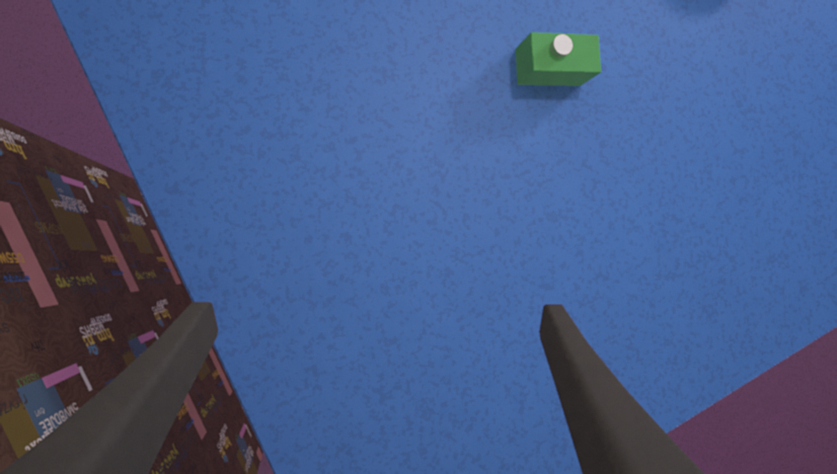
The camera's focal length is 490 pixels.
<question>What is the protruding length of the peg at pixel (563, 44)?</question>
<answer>0.8 centimetres</answer>
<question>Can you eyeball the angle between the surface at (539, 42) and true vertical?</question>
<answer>90 deg</answer>
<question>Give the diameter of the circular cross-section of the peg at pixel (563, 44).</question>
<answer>1.7 centimetres</answer>
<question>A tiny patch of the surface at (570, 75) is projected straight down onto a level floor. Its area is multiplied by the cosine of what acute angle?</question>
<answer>88 deg</answer>
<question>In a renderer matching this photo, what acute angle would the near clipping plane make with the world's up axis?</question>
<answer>78 deg</answer>
